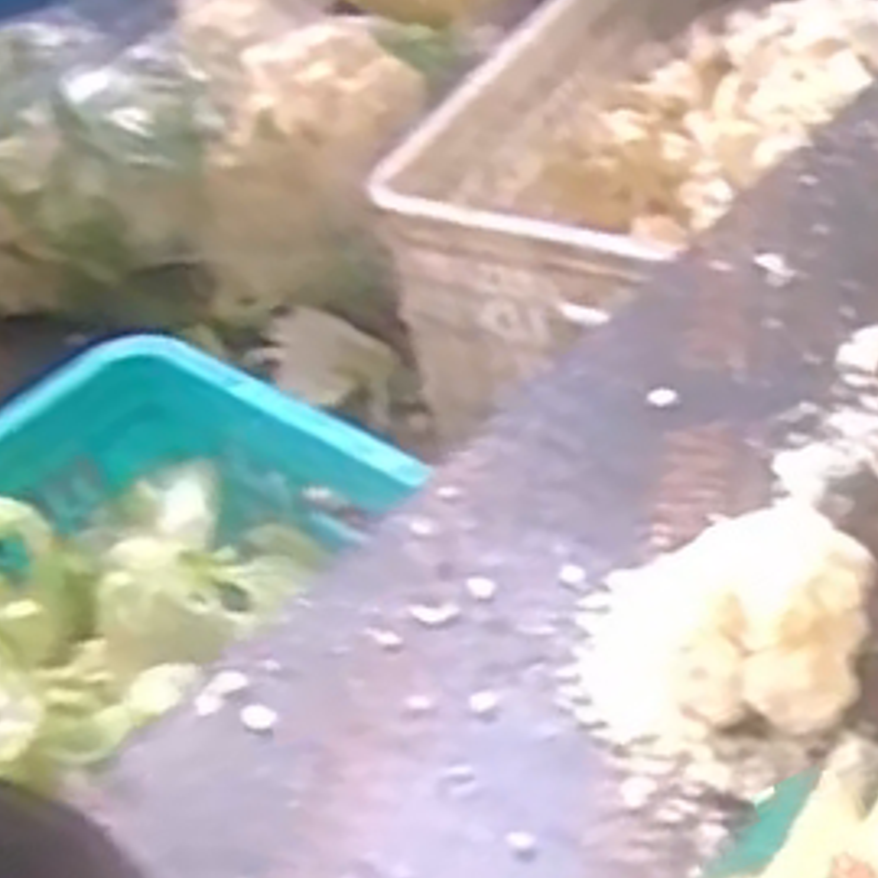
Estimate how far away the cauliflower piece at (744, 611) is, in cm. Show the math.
Edges: (584, 632), (869, 632)
Real size ≈ 10.0 cm
Apparent size = 869 - 584 = 285 px
Focal length ≈ 1830 px
Depth = focal length * real size / apparent size = 1830 * 10.0 / 285 = 64.2 cm
